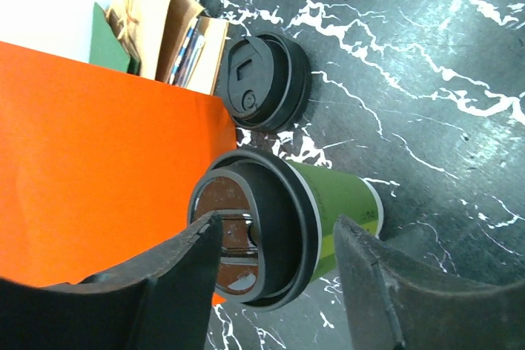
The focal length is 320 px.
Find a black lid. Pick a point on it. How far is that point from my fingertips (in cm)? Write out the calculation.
Where the fingertips would meet: at (276, 219), depth ≈ 14.9 cm
Black lid: at (268, 81), depth ≈ 26.2 cm
Ahead = object depth - fingertip depth = 26.2 - 14.9 = 11.3 cm
Right of the fingertips ≈ -0.8 cm
Down from the fingertips ≈ -9.9 cm
Straight-line distance = √(ahead² + right² + down²) = √(11.3² + (-0.8)² + (-9.9)²) = 15.0 cm
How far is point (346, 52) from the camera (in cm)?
25.7
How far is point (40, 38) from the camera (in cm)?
50.4
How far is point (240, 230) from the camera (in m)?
0.160
